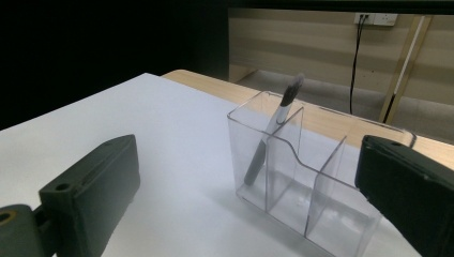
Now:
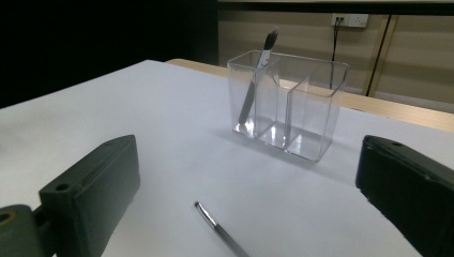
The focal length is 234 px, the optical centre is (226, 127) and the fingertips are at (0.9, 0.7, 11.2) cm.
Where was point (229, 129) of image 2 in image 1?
[232, 190]
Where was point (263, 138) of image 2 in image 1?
[277, 212]
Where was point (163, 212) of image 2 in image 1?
out of view
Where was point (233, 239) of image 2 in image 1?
out of view
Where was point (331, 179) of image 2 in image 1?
out of view
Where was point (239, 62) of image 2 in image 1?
[245, 112]
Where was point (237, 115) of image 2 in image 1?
[241, 178]
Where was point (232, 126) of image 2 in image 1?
[236, 189]
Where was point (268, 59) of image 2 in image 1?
[286, 116]
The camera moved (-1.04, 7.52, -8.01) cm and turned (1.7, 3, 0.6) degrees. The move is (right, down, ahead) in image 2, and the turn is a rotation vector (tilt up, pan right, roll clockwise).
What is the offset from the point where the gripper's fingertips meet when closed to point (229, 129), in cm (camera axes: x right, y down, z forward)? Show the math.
Same point in image 1: (232, 190)
Lens distortion: small
Without the rotation = (232, 190) rotated by (-1.7, -3, -0.6) degrees = (220, 198)
Shift in y = 198 - 129 = 69 px
Pixels from centre = 198 - 127 = 71 px
Depth = (focal length · move down - pixels from centre · move ahead) / shift = (234 · 7.52 - 71 · (-8.01)) / 69 = (1759.68 - (-568.71)) / 69 = 2328.39 / 69 = 33.7 cm
Right of the camera = (x - centre x) · depth / focal length = (229 - 226) · 33.7 / 234 = 0.4 cm
Down from the camera = (y - centre y) · depth / focal length = (129 - 127) · 33.7 / 234 = 0.3 cm
From the fingertips = (right, down, depth) - fingertips = (0.4, 0.3, 33.7) - (0.9, 0.7, 11.2) = (-0.5, -0.4, 22.5) cm
Would the fingertips close on that exact spot? no
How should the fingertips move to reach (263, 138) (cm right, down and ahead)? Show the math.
Same point in image 1: (277, 212)
Lens distortion: small
Without the rotation = (277, 212) rotated by (-1.7, -3, -0.6) degrees = (266, 219)
Shift in y = 219 - 138 = 81 px
Pixels from centre = 219 - 127 = 92 px
Depth = (focal length · move down - pixels from centre · move ahead) / shift = (234 · 7.52 - 92 · (-8.01)) / 81 = (1759.68 - (-736.92)) / 81 = 2496.6 / 81 = 30.8 cm
Right of the camera = (x - centre x) · depth / focal length = (263 - 226) · 30.8 / 234 = 4.9 cm
Down from the camera = (y - centre y) · depth / focal length = (138 - 127) · 30.8 / 234 = 1.4 cm
From the fingertips = (right, down, depth) - fingertips = (4.9, 1.4, 30.8) - (0.9, 0.7, 11.2) = (4.0, 0.7, 19.6) cm
Would the fingertips close on that exact spot? no
